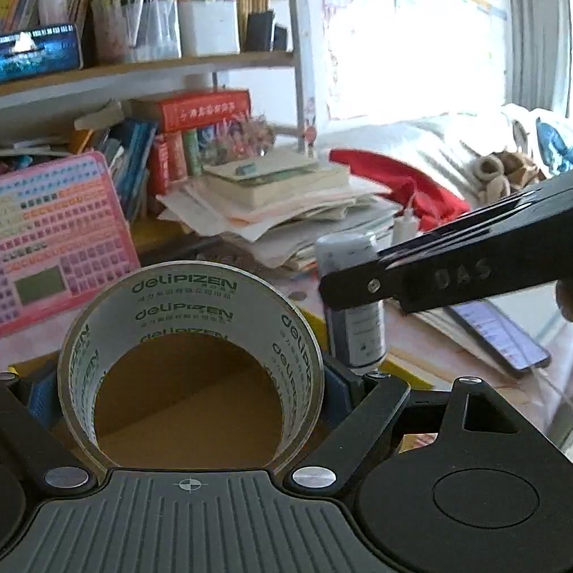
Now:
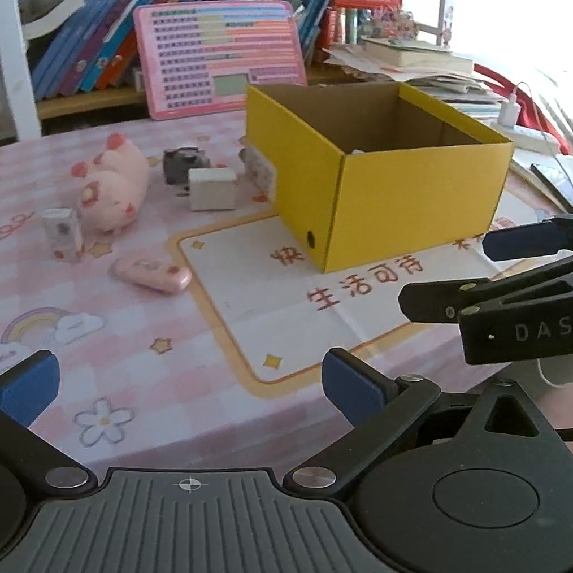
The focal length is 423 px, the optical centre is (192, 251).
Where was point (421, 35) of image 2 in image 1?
[279, 141]
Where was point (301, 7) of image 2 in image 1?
[120, 149]
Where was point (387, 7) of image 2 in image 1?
[231, 117]
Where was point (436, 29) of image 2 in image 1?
[297, 130]
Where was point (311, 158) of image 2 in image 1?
hidden
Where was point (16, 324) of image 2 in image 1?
out of view
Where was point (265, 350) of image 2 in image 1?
out of view
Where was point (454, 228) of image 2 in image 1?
hidden
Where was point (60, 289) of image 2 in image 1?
out of view
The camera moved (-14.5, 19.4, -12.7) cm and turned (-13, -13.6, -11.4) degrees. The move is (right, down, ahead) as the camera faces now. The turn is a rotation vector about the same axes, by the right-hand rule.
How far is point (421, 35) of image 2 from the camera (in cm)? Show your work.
In image 1: (279, 141)
Lens distortion: too large to triangulate
Depth by eye ≈ 86.2 cm
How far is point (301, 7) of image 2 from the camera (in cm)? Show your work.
In image 1: (120, 149)
Lens distortion: too large to triangulate
Depth by eye ≈ 78.0 cm
